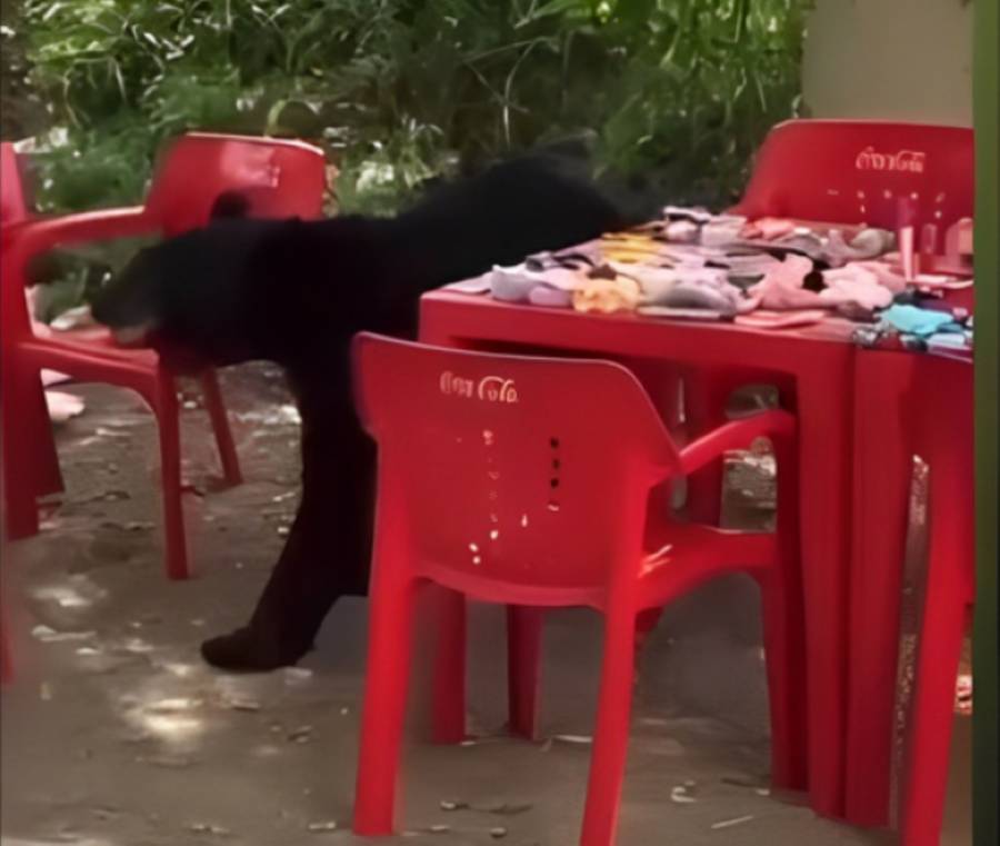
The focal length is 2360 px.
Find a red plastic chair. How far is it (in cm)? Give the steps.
Position in the image: (550, 539)
Edge pixels: (359, 406), (799, 704)
Size in pixels = √((799 - 359)² + (704 - 406)²) = 531 px
Actual size ≈ 81.1 cm
Depth = focal length · actual size / size in pixels = 2360 · 81.1 / 531 = 360.4 cm
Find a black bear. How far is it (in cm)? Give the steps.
Position in the image: (316, 330)
Edge pixels: (205, 655), (542, 152)
Size in pixels = √((542 - 205)² + (655 - 152)²) = 605 px
Actual size ≈ 100.3 cm
Depth = focal length · actual size / size in pixels = 2360 · 100.3 / 605 = 391.3 cm
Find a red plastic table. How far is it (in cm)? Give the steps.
Position in the image: (820, 451)
Edge pixels: (447, 291), (842, 812)
Size in pixels = √((842 - 447)² + (812 - 291)²) = 654 px
Actual size ≈ 100.7 cm
Depth = focal length · actual size / size in pixels = 2360 · 100.7 / 654 = 363.4 cm
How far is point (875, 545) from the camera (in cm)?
357.5
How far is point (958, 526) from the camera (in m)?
3.454
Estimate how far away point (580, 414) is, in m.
3.478
